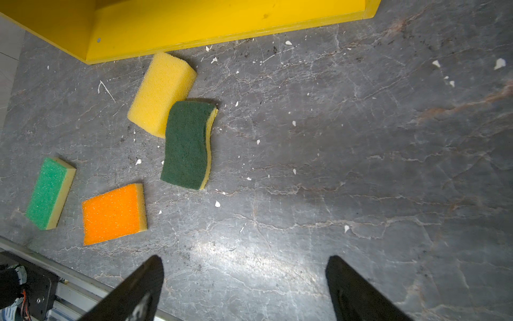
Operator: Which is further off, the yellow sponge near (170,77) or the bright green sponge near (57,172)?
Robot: the bright green sponge
